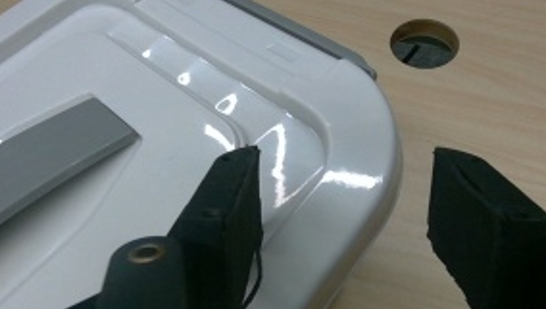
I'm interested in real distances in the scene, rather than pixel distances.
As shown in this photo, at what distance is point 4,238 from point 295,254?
3.72 inches

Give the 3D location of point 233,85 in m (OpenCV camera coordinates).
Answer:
(-0.014, -0.026, 0.158)

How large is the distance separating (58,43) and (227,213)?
16.5 cm

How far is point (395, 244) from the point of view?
0.762 feet

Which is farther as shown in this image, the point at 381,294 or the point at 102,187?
the point at 381,294

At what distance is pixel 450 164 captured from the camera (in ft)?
0.287

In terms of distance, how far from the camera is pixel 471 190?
77mm

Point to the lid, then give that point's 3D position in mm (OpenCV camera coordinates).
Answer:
(193, 85), at (-30, -27, 165)

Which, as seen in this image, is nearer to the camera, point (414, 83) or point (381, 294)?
point (381, 294)

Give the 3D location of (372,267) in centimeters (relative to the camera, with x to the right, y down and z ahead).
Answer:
(5.5, 6.3, 22.9)

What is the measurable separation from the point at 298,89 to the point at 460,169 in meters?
0.068

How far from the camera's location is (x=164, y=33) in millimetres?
179

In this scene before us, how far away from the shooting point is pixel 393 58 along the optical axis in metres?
0.298

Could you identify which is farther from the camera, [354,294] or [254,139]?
[354,294]

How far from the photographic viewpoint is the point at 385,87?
0.942 ft

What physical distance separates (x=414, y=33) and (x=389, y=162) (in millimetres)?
243

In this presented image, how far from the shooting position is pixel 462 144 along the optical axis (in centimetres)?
25.5

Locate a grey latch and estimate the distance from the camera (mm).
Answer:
[289, 31], 163 mm

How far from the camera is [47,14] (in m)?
0.199
